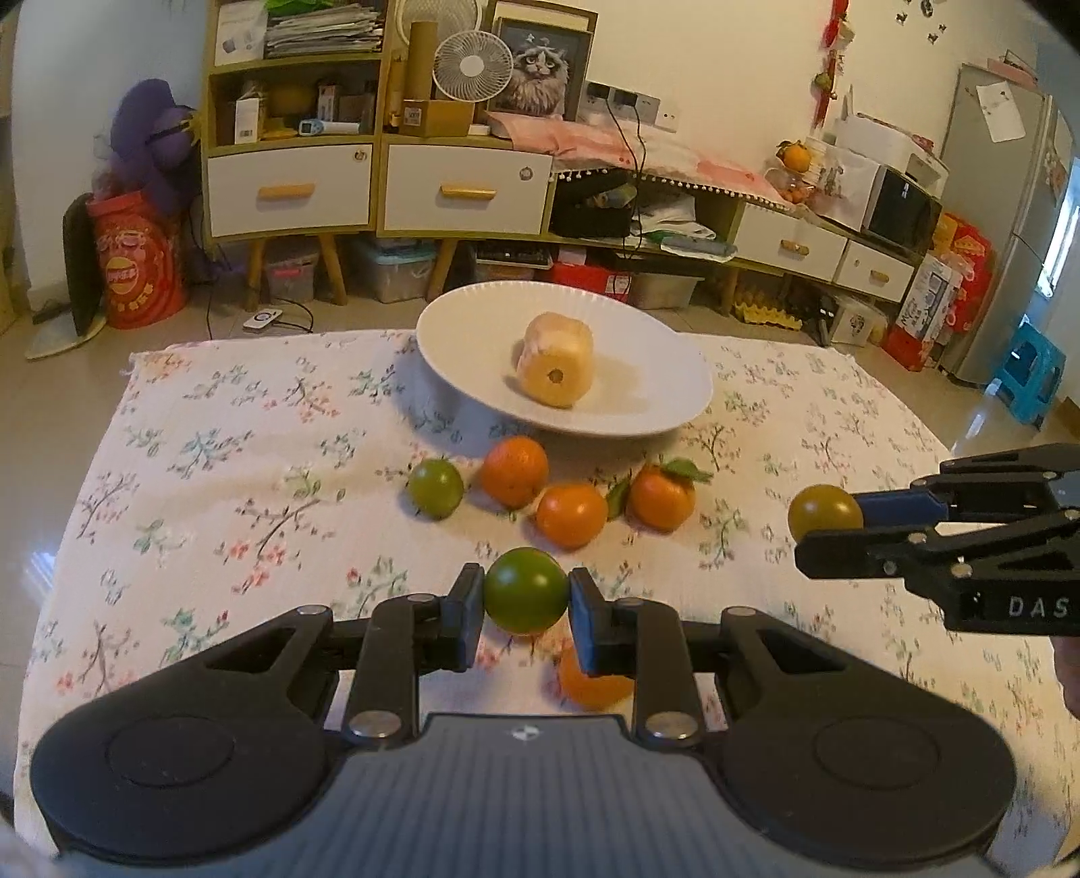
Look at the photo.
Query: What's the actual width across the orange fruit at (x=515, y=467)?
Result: 34 millimetres
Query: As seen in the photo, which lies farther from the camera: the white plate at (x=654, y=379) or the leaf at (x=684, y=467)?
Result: The white plate
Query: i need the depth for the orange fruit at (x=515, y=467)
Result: 261 millimetres
